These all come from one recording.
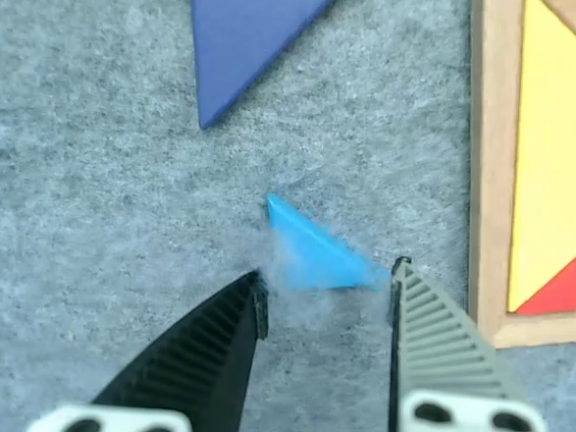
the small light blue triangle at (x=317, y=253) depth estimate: 14.5 cm
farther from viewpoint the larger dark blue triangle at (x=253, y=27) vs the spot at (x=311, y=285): the spot at (x=311, y=285)
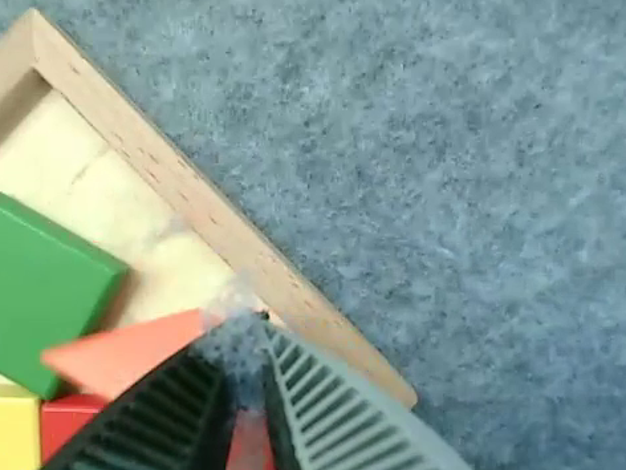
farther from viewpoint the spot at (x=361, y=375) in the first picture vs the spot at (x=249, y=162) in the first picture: the spot at (x=361, y=375) in the first picture
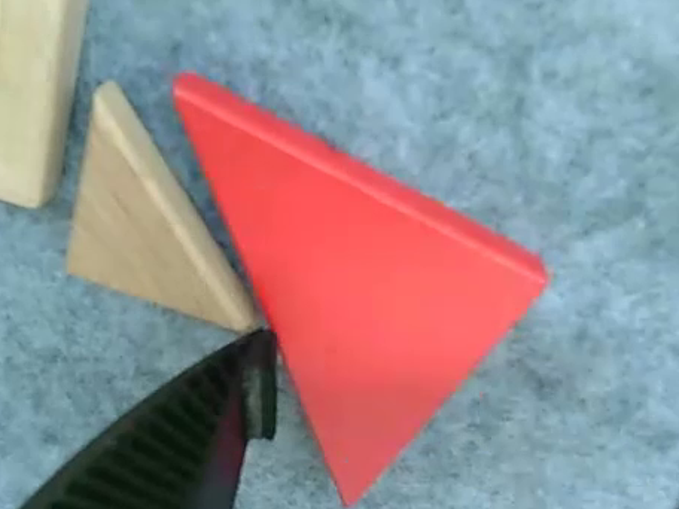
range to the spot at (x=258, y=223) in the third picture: 10.8 cm
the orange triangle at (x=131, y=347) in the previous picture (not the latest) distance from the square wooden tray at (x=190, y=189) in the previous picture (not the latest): 3.7 cm
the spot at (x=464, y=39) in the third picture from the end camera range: 12.5 cm
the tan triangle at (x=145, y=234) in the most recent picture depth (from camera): 10.9 cm
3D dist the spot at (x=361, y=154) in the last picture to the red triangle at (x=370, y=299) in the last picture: 2.4 cm
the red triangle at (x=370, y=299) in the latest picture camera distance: 11.3 cm
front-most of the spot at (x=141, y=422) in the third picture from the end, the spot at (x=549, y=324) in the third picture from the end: the spot at (x=141, y=422) in the third picture from the end
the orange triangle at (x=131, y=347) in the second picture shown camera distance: 13.0 cm
